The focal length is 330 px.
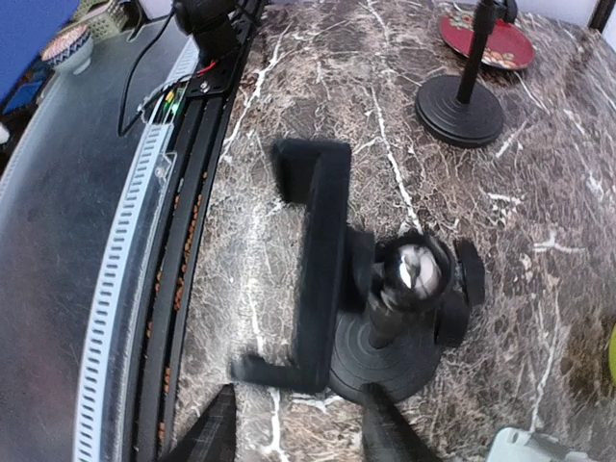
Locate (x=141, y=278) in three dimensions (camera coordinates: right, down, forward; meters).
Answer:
(-0.167, 0.050, 0.323)

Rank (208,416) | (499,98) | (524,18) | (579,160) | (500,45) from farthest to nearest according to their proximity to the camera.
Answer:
(524,18)
(500,45)
(499,98)
(579,160)
(208,416)

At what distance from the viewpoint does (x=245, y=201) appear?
343mm

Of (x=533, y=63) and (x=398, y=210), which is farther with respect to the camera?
(x=533, y=63)

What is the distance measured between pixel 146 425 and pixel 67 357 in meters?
0.131

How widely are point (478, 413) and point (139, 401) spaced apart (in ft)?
1.049

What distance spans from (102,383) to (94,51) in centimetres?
69.3

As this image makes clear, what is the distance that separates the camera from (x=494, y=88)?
360 mm

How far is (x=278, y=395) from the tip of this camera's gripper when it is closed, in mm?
190

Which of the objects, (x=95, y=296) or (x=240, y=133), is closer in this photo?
(x=95, y=296)

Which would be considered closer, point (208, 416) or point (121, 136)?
point (208, 416)

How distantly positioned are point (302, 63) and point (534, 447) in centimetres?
50.8

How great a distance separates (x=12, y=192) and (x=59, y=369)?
357 mm

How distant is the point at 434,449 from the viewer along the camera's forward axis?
22.0 cm

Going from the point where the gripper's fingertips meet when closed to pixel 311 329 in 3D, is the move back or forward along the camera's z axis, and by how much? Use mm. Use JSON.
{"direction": "back", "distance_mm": 21}

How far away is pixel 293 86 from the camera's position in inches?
15.97

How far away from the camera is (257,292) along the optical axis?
30.1 centimetres

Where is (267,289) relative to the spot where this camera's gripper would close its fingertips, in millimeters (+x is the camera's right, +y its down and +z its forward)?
(-30, 1, 207)

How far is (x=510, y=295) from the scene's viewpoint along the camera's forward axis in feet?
0.852

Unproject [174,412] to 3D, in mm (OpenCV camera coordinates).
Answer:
(-117, 170, 264)

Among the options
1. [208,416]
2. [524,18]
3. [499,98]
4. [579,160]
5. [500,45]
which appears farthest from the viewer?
[524,18]

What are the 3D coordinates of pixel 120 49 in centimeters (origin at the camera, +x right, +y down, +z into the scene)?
(-37.0, -37.9, 54.6)

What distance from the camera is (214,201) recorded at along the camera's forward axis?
13.75 inches

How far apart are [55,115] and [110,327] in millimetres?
471

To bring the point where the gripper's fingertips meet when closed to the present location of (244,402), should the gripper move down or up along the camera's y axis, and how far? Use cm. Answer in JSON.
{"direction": "down", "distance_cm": 9.8}

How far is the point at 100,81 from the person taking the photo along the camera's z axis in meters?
0.506

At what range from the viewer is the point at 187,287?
314 millimetres
